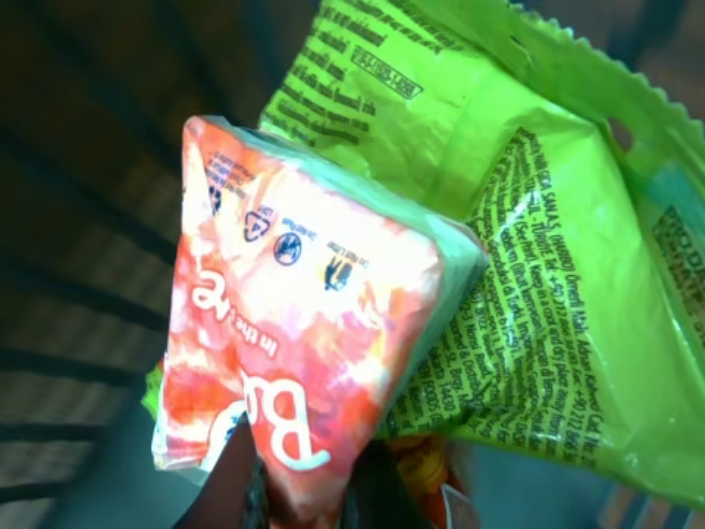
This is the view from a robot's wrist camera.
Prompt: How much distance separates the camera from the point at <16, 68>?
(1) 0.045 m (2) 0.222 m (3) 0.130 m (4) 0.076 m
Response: (3)

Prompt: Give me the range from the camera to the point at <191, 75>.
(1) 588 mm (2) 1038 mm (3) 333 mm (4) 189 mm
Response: (4)

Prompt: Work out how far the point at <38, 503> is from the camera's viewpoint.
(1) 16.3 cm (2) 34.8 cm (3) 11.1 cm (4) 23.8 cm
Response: (4)

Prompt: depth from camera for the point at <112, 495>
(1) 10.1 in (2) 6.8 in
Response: (1)

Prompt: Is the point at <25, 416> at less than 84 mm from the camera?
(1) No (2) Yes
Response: (1)

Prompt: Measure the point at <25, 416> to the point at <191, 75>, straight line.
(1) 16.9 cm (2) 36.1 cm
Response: (1)

